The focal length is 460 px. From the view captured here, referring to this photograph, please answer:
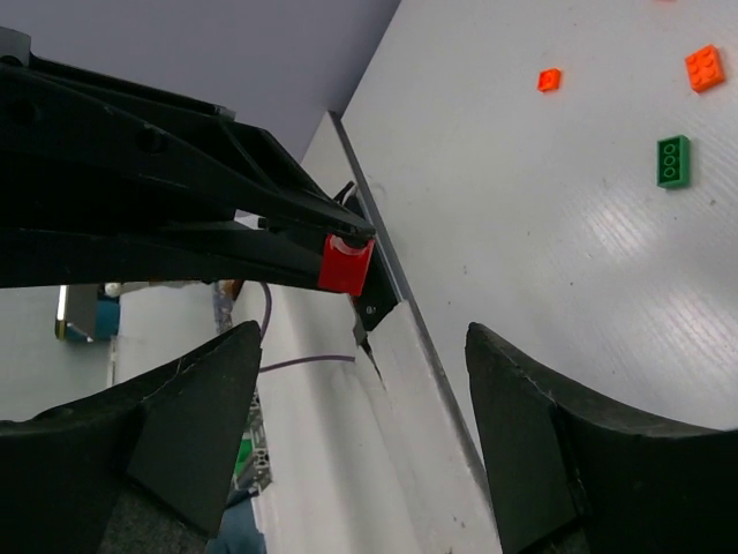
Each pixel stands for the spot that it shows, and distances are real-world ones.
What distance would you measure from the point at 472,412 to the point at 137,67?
0.643 metres

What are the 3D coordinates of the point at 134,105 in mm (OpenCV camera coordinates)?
(-91, -63, 168)

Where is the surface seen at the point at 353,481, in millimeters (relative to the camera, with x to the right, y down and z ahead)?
(-34, 284, 619)

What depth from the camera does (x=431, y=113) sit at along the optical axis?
0.539 metres

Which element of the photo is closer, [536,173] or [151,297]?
[536,173]

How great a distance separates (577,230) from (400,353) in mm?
255

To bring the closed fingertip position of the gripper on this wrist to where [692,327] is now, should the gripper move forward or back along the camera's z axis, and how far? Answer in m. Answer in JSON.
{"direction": "forward", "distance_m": 0.139}

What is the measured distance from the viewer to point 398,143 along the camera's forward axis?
59.5 centimetres

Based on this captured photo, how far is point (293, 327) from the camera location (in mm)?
832

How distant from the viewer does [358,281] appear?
0.561 ft

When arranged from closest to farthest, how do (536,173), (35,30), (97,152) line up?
(97,152) < (536,173) < (35,30)

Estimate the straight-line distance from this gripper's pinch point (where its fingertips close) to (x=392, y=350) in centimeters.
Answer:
41.0

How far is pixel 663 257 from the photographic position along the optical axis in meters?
0.306

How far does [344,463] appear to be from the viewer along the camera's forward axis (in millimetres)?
643

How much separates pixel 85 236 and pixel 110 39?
23.87 inches

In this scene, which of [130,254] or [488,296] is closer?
[130,254]

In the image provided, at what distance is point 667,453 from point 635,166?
34.0cm

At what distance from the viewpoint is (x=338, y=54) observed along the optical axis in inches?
27.76

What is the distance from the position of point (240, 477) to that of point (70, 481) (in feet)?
3.170

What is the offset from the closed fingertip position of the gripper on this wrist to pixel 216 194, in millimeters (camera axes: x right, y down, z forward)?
(-50, -46, 5)

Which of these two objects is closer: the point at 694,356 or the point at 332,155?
the point at 694,356

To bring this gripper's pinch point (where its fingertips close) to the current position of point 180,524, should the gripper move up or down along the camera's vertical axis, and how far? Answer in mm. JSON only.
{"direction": "down", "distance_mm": 31}

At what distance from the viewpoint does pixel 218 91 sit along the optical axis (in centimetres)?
70.2

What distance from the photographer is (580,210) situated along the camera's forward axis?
1.193ft

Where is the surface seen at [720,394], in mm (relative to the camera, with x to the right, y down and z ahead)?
(208, 73, 272)

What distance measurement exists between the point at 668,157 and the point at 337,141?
20.42 inches

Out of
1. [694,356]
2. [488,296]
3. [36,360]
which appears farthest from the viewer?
[36,360]
